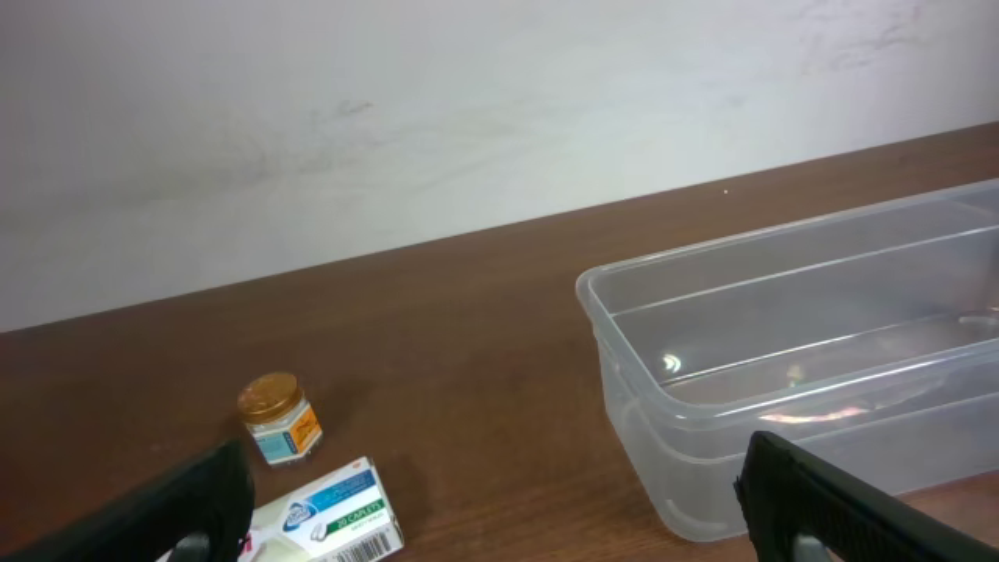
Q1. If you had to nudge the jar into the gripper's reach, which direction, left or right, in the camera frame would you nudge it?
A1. Right.

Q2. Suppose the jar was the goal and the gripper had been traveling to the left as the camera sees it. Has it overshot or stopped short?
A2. Stopped short.

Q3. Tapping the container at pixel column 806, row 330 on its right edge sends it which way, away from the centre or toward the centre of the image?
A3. Toward the centre.

